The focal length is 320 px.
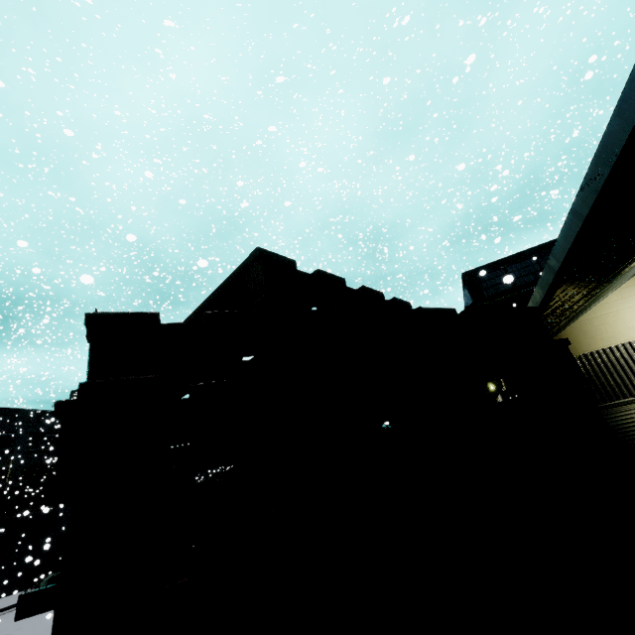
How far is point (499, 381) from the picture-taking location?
1257 centimetres

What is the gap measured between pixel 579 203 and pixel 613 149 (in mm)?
712

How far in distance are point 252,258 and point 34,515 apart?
1395 inches

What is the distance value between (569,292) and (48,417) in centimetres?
4570

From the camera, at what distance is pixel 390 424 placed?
19.6 metres

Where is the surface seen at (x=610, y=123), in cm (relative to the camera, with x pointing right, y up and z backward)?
(214, 142, -232)

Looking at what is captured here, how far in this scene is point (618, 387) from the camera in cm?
918

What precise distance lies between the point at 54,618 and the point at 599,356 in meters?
12.7

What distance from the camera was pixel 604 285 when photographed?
24.1ft

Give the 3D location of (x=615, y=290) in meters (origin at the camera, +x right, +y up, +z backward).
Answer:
(9.33, 0.85, -9.94)

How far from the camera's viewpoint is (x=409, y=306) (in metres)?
1.80

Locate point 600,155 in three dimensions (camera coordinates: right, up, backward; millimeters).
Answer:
(2267, 1298, -2541)

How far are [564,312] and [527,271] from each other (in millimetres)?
8554

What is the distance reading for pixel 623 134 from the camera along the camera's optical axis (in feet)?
7.48

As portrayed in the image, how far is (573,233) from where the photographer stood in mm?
3371

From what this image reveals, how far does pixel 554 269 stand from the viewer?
4109mm

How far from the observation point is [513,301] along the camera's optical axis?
1099 cm
